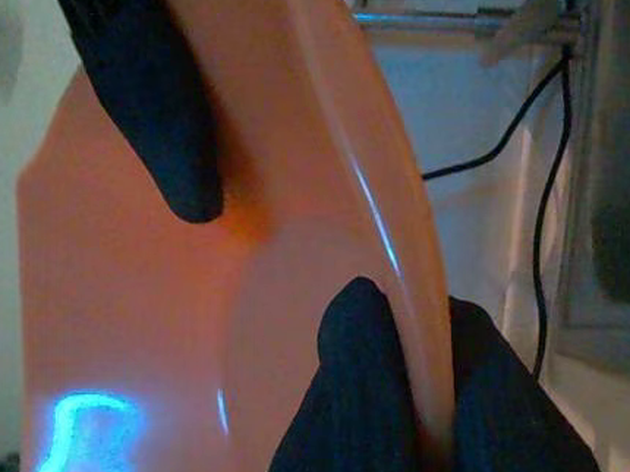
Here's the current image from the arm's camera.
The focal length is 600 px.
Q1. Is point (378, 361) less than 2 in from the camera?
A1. Nope.

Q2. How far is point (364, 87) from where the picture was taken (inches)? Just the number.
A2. 3.2

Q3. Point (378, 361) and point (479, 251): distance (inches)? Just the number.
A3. 18.4

